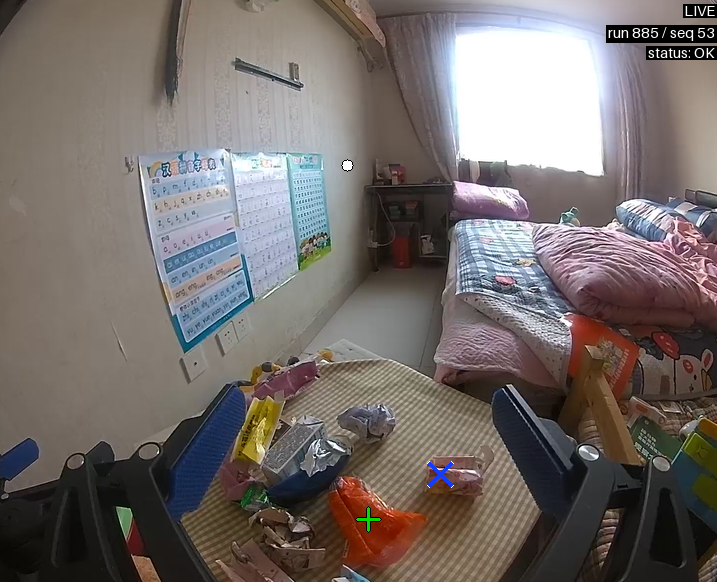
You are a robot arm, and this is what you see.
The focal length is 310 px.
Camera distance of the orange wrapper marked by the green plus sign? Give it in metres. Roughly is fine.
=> 0.26 metres
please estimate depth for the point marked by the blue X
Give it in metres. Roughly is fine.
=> 0.31 metres
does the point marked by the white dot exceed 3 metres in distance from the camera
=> Nope
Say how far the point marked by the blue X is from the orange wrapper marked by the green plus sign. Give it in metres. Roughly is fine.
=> 0.11 metres
